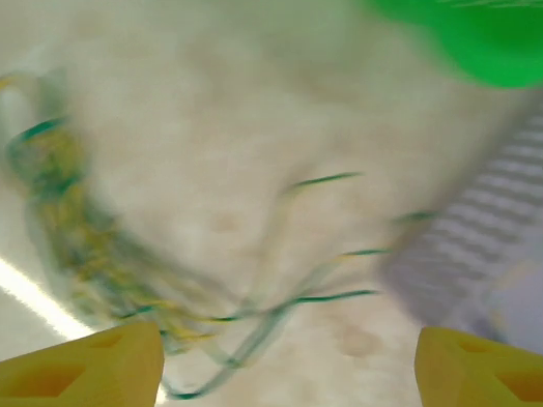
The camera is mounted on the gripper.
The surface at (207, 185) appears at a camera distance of 23.2 cm.
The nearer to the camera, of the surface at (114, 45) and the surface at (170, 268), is the surface at (114, 45).
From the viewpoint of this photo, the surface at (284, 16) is 21.9 cm away.
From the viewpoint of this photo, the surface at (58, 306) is 22.2 cm away.
